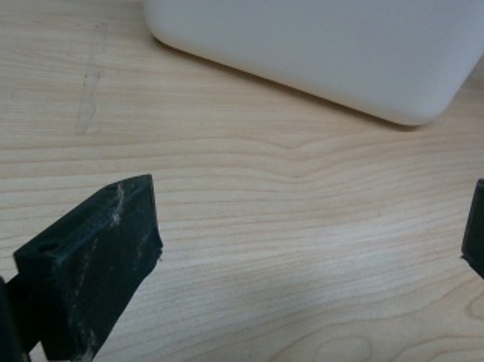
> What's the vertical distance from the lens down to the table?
The camera is 13.2 cm above the table.
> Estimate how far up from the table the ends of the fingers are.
The tool tip's height over the table is 4.9 cm.
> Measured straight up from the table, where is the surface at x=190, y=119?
Relative to the table, the height of the surface at x=190, y=119 is 0.0 cm.
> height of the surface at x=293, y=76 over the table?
Measured up from the table, the surface at x=293, y=76 is at 1.7 cm.
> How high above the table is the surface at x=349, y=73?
The surface at x=349, y=73 is 3.1 cm above the table.
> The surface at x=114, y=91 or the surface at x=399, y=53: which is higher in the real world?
The one that's higher is the surface at x=399, y=53.
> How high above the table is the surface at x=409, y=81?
Measured up from the table, the surface at x=409, y=81 is at 3.8 cm.
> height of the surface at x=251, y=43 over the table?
Measured up from the table, the surface at x=251, y=43 is at 3.2 cm.
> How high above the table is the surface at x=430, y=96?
The surface at x=430, y=96 is 3.0 cm above the table.
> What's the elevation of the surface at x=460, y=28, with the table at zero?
The surface at x=460, y=28 is 7.6 cm above the table.
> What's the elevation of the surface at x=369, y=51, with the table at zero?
Relative to the table, the height of the surface at x=369, y=51 is 5.0 cm.
